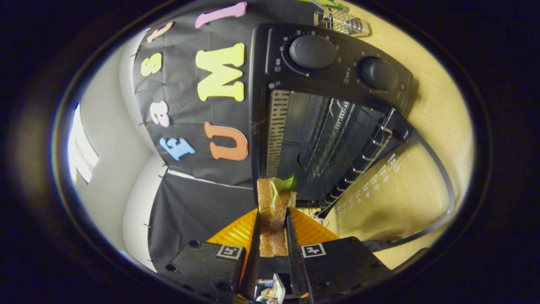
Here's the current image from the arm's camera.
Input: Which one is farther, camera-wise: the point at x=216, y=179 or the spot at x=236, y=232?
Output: Measured from the camera, the farther of the point at x=216, y=179 and the spot at x=236, y=232 is the point at x=216, y=179.
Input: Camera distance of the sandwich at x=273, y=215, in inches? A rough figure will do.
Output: The depth of the sandwich at x=273, y=215 is 5 inches.
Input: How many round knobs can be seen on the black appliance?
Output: Two round knobs can be seen.
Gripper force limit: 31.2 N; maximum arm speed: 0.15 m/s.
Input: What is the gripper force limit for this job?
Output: 31.2 N
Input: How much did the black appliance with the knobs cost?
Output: I can't tell its price from the photo.
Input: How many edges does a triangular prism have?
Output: A triangular prism has nine edges.
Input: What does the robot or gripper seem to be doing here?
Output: It seems to be moving some bread with a green leafy piece at a toaster oven.
